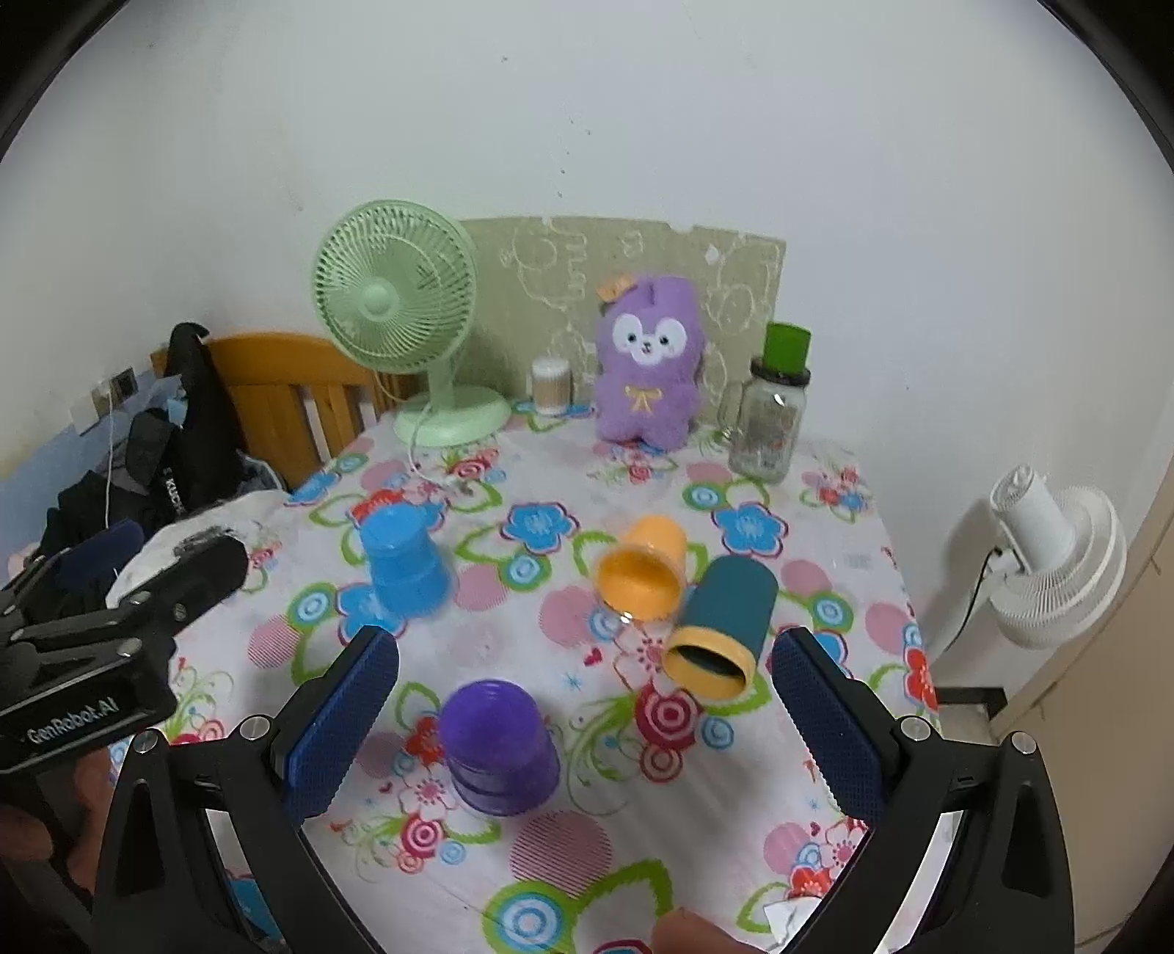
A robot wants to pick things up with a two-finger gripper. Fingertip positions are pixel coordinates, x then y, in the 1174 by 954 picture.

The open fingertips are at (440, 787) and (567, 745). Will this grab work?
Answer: Yes

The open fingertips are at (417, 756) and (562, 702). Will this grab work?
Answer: Yes

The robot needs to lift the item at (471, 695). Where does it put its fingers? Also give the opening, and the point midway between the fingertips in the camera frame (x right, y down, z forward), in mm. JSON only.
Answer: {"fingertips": [[431, 771], [561, 726]], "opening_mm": 78, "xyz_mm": [-47, 134, 216]}

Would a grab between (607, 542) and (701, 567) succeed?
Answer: Yes

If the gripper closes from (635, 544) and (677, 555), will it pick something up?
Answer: No

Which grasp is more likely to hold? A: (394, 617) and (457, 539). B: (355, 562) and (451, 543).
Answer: B

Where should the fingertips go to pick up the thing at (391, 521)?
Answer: [[357, 571], [447, 542]]

